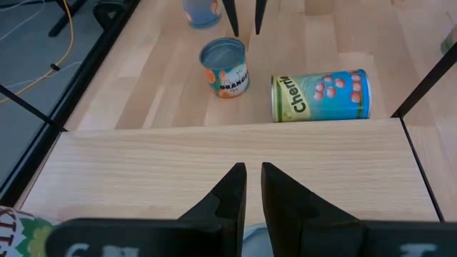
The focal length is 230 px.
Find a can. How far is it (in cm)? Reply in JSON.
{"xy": [324, 96], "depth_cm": 23.8}
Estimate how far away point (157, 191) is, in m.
0.234
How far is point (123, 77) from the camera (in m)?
0.413
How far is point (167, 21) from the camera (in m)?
0.487
